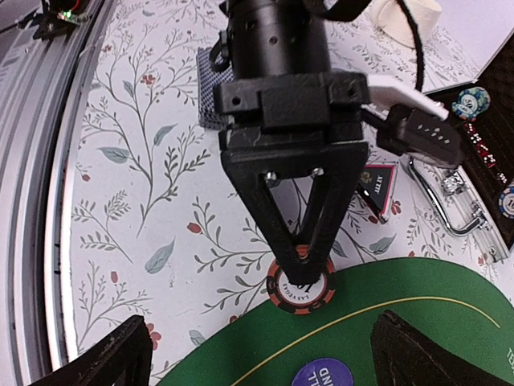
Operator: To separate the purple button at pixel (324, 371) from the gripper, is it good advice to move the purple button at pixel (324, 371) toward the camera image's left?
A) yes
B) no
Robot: B) no
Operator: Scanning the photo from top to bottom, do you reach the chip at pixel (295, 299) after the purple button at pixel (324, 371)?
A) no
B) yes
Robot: A) no
